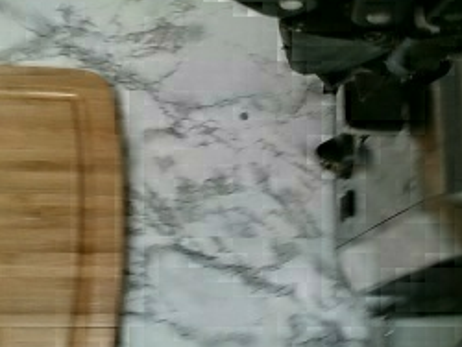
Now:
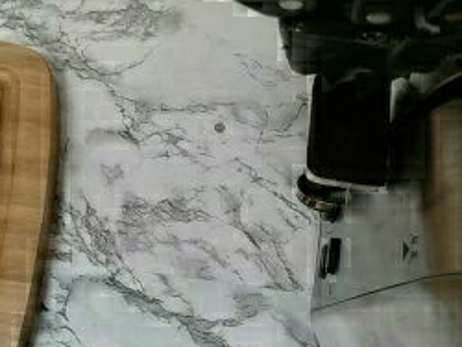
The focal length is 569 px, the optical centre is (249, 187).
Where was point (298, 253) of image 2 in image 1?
[318, 208]
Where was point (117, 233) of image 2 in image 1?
[175, 209]
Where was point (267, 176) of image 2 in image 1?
[286, 150]
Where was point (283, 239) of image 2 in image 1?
[305, 198]
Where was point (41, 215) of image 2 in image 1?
[120, 201]
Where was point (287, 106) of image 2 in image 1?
[295, 92]
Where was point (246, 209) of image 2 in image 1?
[273, 178]
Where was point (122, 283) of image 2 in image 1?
[186, 247]
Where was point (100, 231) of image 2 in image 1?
[162, 209]
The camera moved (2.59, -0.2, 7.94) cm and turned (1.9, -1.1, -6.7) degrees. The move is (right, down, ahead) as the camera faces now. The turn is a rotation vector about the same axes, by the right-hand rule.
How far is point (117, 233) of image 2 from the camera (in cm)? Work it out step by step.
Match in image 1: (175, 209)
Lens distortion: small
Corrected for the turn = (175, 209) rotated by (-1.9, 1.1, 6.7) degrees = (183, 220)
Shift in x = 183 - 117 = 66 px
Pixels from centre = 183 - 249 = -66 px
Depth = (focal length * move right - pixels from centre * move ahead) / shift = (569 * 2.59 - (-66) * 7.94) / 66 = (1473.71 - (-524.04)) / 66 = 1997.75 / 66 = 30.3 cm
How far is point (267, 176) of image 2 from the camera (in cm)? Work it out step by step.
Match in image 1: (286, 150)
Lens distortion: small
Corrected for the turn = (286, 150) rotated by (-1.9, 1.1, 6.7) degrees = (300, 174)
Shift in x = 300 - 267 = 33 px
Pixels from centre = 300 - 249 = 51 px
Depth = (focal length * move right - pixels from centre * move ahead) / shift = (569 * 2.59 - 51 * 7.94) / 33 = (1473.71 - 404.94) / 33 = 1068.77 / 33 = 32.4 cm
